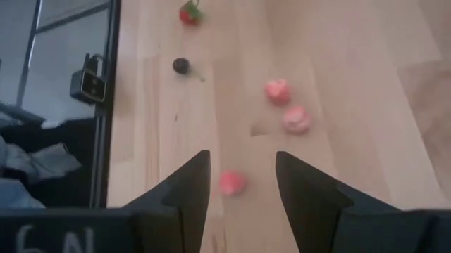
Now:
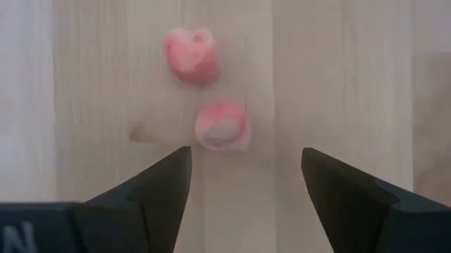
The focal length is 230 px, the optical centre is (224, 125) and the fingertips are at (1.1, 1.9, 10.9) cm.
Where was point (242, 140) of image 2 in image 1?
[306, 122]
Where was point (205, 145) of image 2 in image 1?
[288, 127]
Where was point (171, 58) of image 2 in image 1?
[268, 92]
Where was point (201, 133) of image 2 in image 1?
[285, 121]
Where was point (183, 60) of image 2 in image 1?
[273, 91]
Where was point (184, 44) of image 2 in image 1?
[273, 85]
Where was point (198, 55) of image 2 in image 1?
[279, 88]
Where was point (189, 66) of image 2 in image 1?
[276, 93]
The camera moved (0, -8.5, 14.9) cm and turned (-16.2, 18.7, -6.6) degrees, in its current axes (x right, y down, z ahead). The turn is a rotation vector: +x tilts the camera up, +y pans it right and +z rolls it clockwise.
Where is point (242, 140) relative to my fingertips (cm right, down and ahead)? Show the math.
Same point in image 1: (306, 122)
Lens distortion: small
With the camera's turn undone = (306, 122) rotated by (16.2, -18.7, 6.6) degrees = (233, 62)
Shift in y = 62 - 140 = -78 px
Pixels from centre = 62 - 125 = -63 px
Depth = (focal length * move down - pixels from centre * move ahead) / shift = (230 * (-8.5) - (-63) * 14.9) / (-78) = (-1955 - (-938.7)) / (-78) = -1016.3 / (-78) = 13.0 cm
Right of the camera = (x - centre x) * depth / focal length = (242 - 224) * 13.0 / 230 = 1.0 cm
Down from the camera = (y - centre y) * depth / focal length = (140 - 125) * 13.0 / 230 = 0.8 cm
Offset = (right, down, depth) - fingertips = (1.0, 0.8, 13.0) - (1.1, 1.9, 10.9) = (-0.1, -1.1, 2.1) cm
Between the fingers? no
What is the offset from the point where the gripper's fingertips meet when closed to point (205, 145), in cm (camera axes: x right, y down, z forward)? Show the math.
Same point in image 1: (288, 127)
Lens distortion: small
With the camera's turn undone = (288, 127) rotated by (16.2, -18.7, 6.6) degrees = (215, 64)
Shift in y = 64 - 145 = -81 px
Pixels from centre = 64 - 125 = -61 px
Depth = (focal length * move down - pixels from centre * move ahead) / shift = (230 * (-8.5) - (-61) * 14.9) / (-81) = (-1955 - (-908.9)) / (-81) = -1046.1 / (-81) = 12.9 cm
Right of the camera = (x - centre x) * depth / focal length = (205 - 224) * 12.9 / 230 = -1.1 cm
Down from the camera = (y - centre y) * depth / focal length = (145 - 125) * 12.9 / 230 = 1.1 cm
Offset = (right, down, depth) - fingertips = (-1.1, 1.1, 12.9) - (1.1, 1.9, 10.9) = (-2.2, -0.8, 2.0) cm
Between the fingers? no
